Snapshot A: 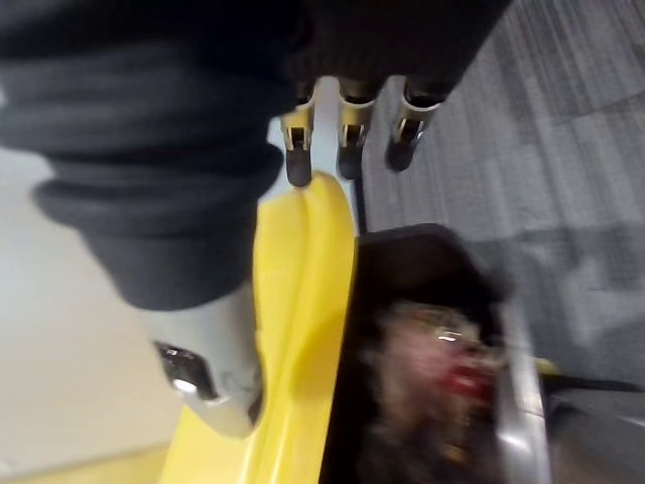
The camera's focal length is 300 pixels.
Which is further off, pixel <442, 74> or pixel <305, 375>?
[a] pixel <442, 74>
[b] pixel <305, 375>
[b]
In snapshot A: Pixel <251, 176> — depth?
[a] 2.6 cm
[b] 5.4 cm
[b]
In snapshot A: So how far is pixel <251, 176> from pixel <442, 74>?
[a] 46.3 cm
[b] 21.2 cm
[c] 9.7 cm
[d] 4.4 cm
[d]
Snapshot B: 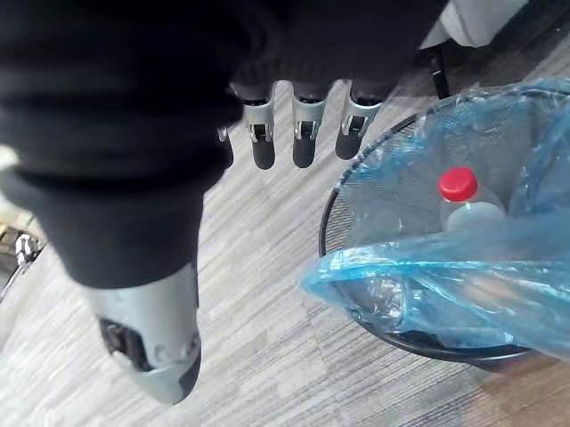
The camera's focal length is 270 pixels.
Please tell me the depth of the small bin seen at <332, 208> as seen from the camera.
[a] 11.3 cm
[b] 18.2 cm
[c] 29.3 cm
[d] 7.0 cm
[c]
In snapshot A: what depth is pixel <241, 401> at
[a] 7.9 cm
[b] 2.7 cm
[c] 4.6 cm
[a]
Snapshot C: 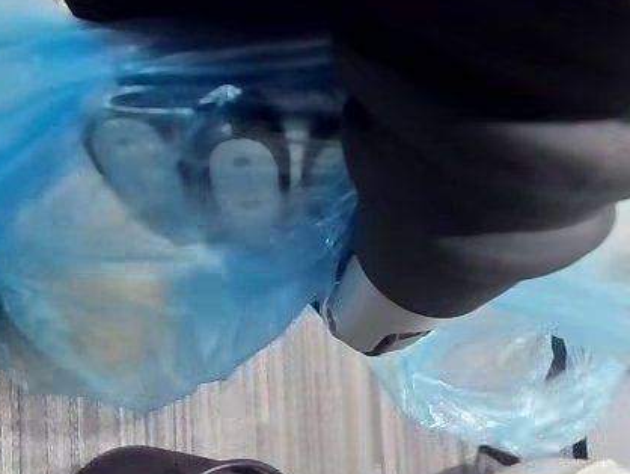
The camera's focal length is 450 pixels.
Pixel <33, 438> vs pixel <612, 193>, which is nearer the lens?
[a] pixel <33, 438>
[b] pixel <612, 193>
[b]
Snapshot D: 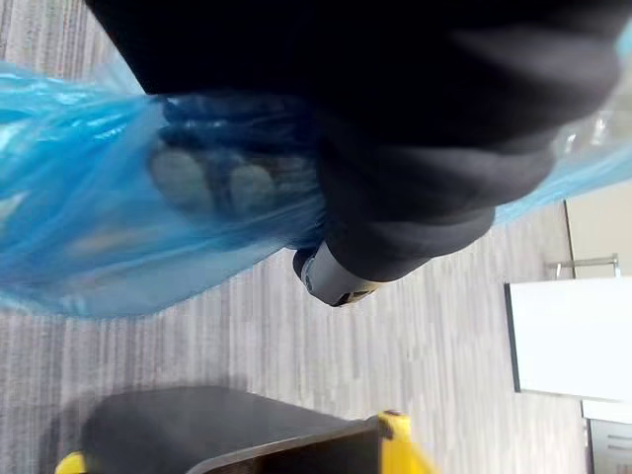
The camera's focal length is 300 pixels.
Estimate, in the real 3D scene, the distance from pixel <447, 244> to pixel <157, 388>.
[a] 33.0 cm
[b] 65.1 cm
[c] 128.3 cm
[b]
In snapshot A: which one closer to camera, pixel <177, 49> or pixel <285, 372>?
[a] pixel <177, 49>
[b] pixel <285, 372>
[a]
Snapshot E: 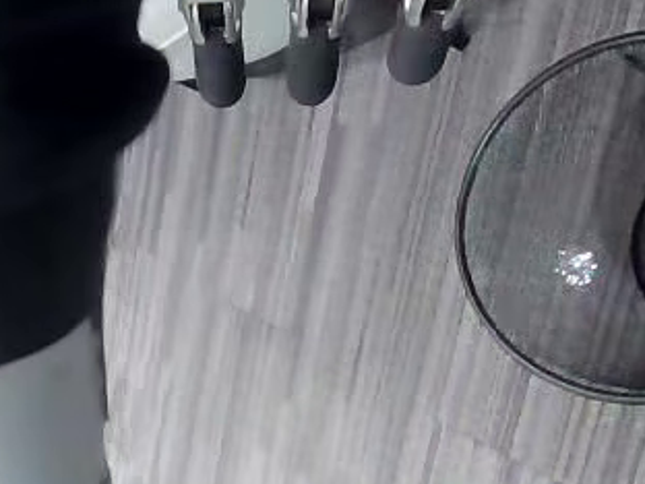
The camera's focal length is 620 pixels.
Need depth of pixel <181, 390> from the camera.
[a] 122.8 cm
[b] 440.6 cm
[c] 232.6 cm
[a]
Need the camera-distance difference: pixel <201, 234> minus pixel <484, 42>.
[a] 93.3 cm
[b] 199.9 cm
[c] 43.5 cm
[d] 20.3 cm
[c]
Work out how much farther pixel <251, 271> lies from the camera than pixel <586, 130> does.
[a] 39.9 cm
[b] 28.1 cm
[a]
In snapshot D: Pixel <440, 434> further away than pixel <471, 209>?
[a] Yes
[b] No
[a]
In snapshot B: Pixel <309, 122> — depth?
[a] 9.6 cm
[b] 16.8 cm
[b]
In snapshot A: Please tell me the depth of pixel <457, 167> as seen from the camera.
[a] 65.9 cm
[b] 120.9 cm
[a]
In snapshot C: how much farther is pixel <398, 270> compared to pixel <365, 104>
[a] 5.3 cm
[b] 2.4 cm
[b]
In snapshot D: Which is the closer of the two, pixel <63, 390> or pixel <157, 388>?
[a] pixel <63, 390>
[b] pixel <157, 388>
[a]
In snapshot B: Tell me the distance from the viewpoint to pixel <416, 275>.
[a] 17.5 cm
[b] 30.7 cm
[a]
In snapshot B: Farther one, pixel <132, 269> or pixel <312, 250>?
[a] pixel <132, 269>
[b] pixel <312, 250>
[b]
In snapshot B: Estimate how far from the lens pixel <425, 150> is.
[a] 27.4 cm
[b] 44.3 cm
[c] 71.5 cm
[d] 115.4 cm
[a]
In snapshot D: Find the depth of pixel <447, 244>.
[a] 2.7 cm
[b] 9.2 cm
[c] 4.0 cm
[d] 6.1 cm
[b]
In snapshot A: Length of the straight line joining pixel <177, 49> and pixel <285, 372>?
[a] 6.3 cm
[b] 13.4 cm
[b]
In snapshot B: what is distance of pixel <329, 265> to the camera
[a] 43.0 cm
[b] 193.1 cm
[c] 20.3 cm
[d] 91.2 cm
[c]
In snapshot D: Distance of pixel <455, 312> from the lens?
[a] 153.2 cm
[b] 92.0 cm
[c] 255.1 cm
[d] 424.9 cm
[a]
